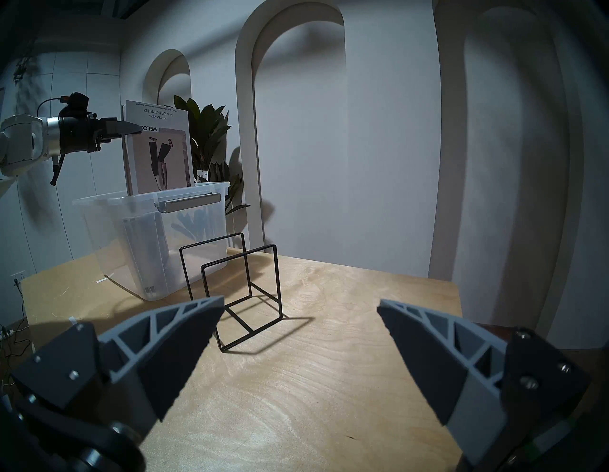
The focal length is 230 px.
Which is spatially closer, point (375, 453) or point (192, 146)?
point (375, 453)

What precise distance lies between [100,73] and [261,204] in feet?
7.395

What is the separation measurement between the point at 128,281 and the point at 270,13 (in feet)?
6.314

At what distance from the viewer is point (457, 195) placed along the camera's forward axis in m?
1.281

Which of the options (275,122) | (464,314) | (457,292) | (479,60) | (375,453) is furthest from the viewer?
(275,122)

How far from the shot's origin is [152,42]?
1781 mm

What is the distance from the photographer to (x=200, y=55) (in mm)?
1594

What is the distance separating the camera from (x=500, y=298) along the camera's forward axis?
1.288m

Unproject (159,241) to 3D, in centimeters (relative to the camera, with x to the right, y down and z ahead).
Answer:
(-28.6, 1.1, 44.7)

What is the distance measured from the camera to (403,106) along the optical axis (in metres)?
1.131

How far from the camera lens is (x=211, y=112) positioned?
139.9cm

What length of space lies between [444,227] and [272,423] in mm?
1477

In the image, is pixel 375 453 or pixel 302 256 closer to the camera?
pixel 375 453

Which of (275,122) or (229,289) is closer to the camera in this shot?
(229,289)

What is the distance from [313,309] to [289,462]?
0.259 metres

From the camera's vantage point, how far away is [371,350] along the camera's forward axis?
0.323 metres

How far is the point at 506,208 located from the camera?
1.163 m

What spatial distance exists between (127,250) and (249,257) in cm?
33.8

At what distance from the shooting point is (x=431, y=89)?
1.045 meters

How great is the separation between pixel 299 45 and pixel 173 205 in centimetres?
163.5

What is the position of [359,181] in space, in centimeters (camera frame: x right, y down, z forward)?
(34.1, -32.0, 134.4)

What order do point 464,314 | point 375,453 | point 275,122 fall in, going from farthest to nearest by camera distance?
1. point 275,122
2. point 464,314
3. point 375,453

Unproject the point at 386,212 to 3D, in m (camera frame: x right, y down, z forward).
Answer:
(0.490, -0.137, 1.316)
